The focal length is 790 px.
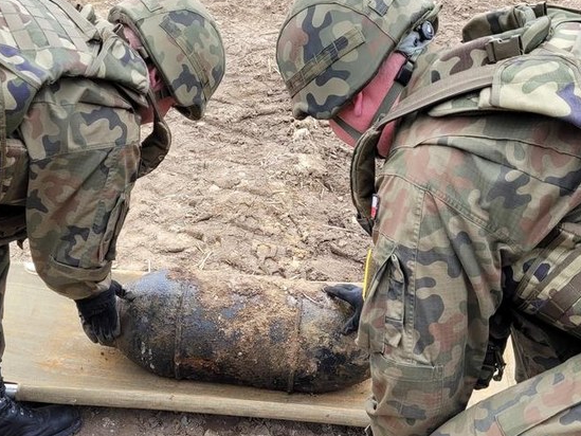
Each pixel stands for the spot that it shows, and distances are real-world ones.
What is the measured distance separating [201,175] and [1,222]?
2.71 metres

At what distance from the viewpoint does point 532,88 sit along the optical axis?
7.12ft

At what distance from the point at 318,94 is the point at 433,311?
0.76 meters

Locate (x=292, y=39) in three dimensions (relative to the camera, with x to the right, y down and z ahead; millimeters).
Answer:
(4, -548, 2525)

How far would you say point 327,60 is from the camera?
2473 millimetres

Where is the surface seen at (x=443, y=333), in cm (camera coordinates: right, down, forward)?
(45, 34, 232)

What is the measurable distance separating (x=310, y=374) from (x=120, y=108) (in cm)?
152

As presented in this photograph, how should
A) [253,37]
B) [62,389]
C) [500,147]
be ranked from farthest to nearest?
[253,37]
[62,389]
[500,147]

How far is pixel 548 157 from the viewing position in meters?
2.21

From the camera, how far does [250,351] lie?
3.54 meters

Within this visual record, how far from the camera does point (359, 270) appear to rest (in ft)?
15.7

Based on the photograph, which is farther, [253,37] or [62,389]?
[253,37]

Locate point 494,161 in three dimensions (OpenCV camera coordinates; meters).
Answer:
(0.55, -0.15, 2.20)

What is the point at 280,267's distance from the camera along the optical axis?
188 inches

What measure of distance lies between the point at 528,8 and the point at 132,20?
4.55 ft

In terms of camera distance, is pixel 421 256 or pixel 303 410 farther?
pixel 303 410

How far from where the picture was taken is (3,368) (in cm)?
369

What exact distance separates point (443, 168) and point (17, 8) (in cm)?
149

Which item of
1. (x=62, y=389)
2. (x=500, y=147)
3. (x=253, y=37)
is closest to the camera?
(x=500, y=147)

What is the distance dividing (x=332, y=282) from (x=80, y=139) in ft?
7.21

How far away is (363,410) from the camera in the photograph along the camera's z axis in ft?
11.7

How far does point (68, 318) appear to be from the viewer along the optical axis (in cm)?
410

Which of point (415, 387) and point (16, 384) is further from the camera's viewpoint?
point (16, 384)
